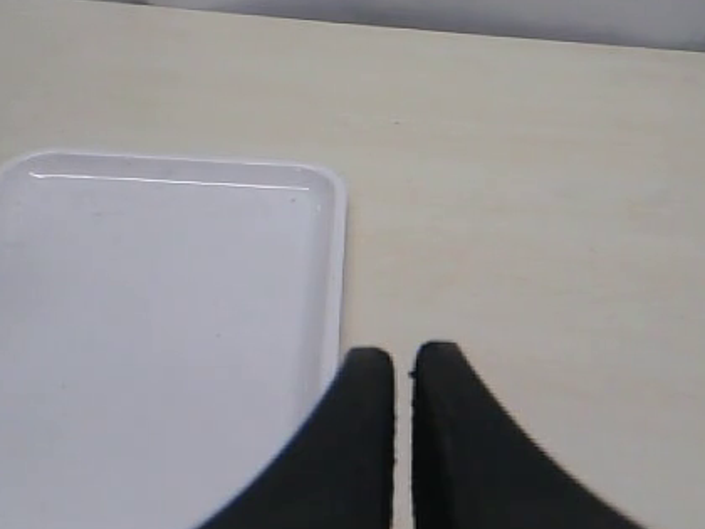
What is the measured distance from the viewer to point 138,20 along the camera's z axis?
2.215 feet

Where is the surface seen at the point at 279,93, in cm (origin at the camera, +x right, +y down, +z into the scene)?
(-5.2, -12.3, 58.9)

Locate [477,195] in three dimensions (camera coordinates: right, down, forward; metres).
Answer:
(0.076, -0.042, 0.497)

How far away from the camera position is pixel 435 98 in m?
0.595

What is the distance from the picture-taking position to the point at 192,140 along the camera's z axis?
0.530 m

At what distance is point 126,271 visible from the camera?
1.397ft

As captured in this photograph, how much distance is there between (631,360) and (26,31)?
1.695ft

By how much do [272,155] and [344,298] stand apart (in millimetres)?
142

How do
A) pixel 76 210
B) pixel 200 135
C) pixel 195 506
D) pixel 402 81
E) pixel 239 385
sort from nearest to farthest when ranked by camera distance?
pixel 195 506
pixel 239 385
pixel 76 210
pixel 200 135
pixel 402 81

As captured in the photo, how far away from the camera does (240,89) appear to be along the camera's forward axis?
588 millimetres

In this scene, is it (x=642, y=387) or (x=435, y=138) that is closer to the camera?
(x=642, y=387)

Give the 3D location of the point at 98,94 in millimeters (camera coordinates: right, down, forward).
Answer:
(-176, -117, 572)

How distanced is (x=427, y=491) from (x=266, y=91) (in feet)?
1.698

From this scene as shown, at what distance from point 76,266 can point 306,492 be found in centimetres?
37.6

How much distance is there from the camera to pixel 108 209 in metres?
0.466

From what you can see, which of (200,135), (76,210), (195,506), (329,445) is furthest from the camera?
(200,135)

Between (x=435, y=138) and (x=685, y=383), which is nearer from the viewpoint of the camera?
(x=685, y=383)

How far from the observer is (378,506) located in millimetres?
77

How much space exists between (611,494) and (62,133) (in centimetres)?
38.7

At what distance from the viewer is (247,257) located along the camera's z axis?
439mm

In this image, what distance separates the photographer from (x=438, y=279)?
1.422 feet

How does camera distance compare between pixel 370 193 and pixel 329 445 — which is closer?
pixel 329 445

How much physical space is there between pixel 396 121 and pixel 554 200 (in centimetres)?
12.9
